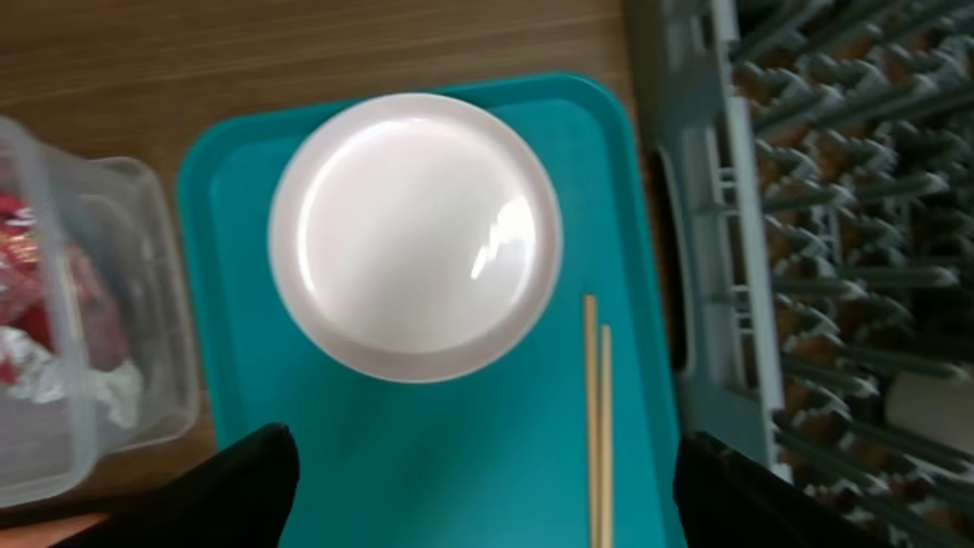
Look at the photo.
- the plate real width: 0.188 m
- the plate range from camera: 0.334 m
